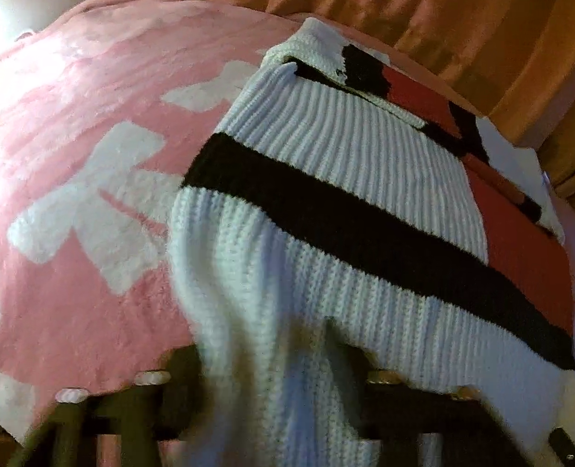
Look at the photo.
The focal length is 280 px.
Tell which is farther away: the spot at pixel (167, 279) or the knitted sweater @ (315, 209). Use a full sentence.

Out of the spot at pixel (167, 279) and the knitted sweater @ (315, 209), the one further from the camera is the knitted sweater @ (315, 209).

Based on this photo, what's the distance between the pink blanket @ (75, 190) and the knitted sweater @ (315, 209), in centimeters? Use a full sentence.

Between the pink blanket @ (75, 190) and the knitted sweater @ (315, 209), the distance is 13.5 centimeters.

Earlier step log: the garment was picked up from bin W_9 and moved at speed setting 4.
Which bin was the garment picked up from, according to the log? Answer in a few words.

Bin W_9

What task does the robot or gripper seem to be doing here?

Handling or folding a garment

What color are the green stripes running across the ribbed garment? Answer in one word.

Black

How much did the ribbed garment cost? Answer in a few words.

Can't tell from the photo

